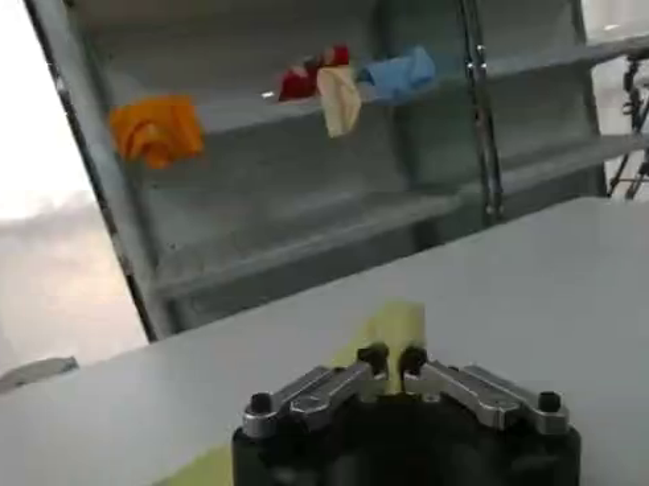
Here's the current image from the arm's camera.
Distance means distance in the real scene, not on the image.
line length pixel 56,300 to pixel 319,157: 3.4 feet
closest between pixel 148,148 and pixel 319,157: Pixel 148,148
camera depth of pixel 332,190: 5.1 feet
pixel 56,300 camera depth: 5.1 feet
